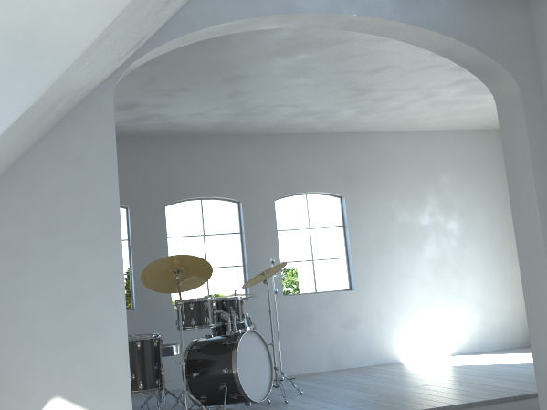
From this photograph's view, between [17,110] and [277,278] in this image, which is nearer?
[17,110]

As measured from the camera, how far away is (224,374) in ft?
23.2

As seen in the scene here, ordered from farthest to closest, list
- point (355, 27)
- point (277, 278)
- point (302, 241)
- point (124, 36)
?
point (302, 241) > point (277, 278) > point (355, 27) > point (124, 36)

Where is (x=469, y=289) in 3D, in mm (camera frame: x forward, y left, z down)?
(10852, -2559, 1088)

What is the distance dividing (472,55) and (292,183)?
5.15 metres

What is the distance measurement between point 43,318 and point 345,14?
7.98 ft

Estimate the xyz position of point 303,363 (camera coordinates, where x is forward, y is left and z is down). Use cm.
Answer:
(990, -35, 190)

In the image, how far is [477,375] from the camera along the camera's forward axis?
27.7 ft

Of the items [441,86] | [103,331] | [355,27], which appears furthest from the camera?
[441,86]

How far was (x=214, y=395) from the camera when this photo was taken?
7.21 meters

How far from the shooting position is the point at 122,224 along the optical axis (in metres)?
9.43

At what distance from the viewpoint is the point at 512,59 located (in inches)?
203

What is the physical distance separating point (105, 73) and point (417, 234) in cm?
736

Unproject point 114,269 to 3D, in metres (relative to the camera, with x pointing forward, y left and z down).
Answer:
(4.10, 0.81, 0.33)

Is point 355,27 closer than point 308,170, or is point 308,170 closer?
point 355,27

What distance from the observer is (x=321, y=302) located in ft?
33.1

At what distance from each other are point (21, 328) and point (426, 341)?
292 inches

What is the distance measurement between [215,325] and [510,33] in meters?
3.61

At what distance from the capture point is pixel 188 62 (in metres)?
6.63

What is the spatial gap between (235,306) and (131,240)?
221cm

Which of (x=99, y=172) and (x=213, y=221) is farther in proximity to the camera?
(x=213, y=221)

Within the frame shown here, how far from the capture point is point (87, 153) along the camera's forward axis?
412 cm

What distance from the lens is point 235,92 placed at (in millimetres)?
7810
